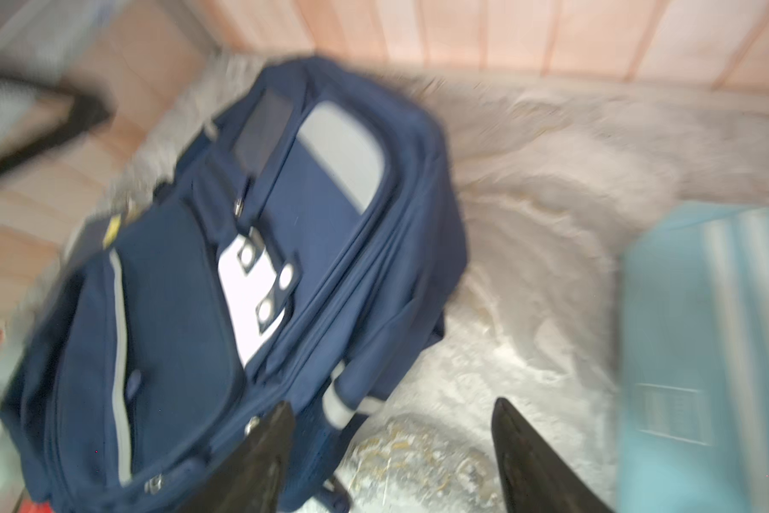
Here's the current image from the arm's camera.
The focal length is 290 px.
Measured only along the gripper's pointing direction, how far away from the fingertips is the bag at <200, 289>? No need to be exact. Still 154 millimeters.
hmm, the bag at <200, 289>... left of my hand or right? Pretty sure it's left.
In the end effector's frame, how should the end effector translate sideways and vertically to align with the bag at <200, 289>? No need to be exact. The gripper should go 166 millimeters left and 55 millimeters down.
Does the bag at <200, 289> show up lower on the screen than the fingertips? No.
